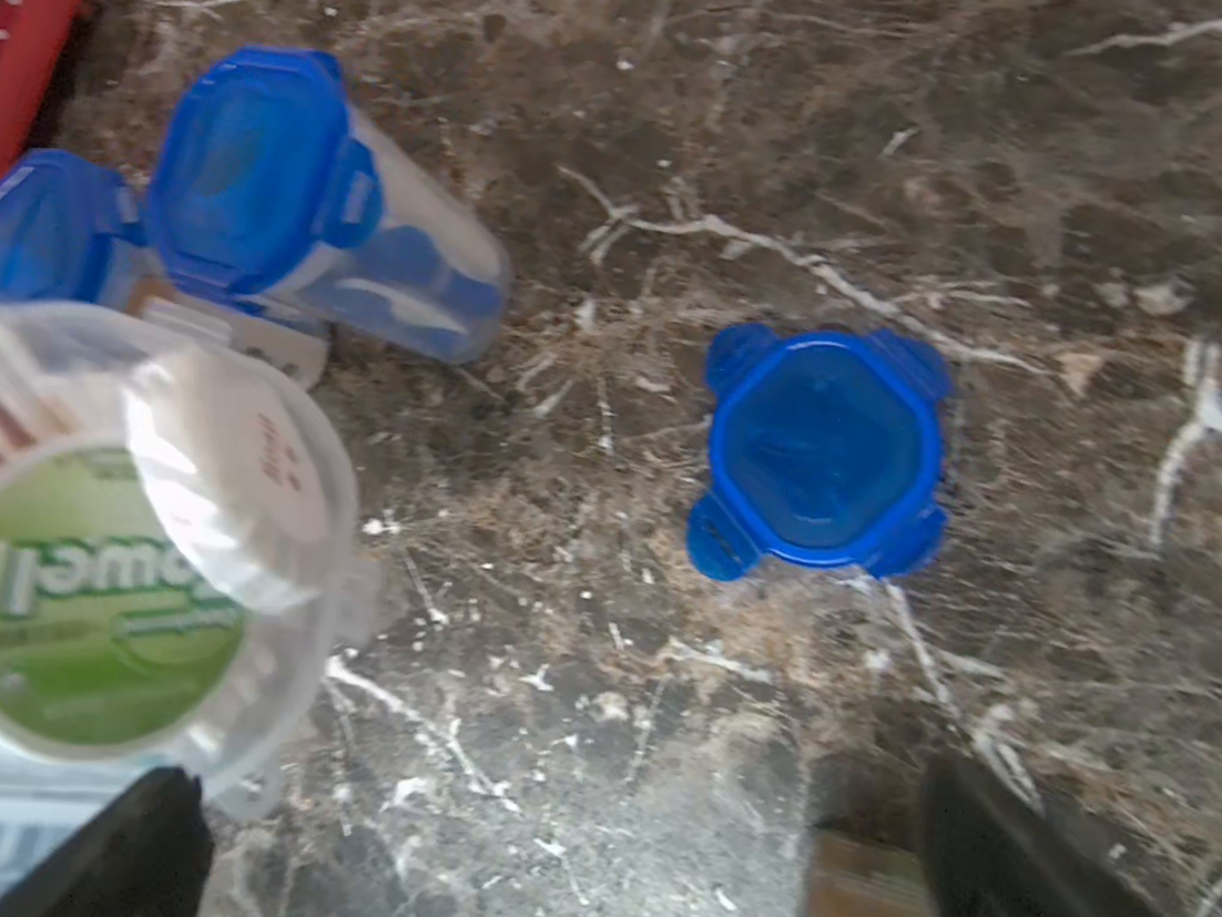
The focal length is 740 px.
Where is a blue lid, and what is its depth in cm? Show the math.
Location: (826, 427)
Edge pixels: (814, 566), (826, 331)
Size in pixels = sqrt((826 - 814)**2 + (566 - 331)**2) = 235 px
True size ~ 8.5 cm
Depth = focal length * true size / size in pixels = 740 * 8.5 / 235 = 26.8 cm
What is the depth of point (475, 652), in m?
0.347
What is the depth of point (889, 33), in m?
0.327
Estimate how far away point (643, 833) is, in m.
0.304
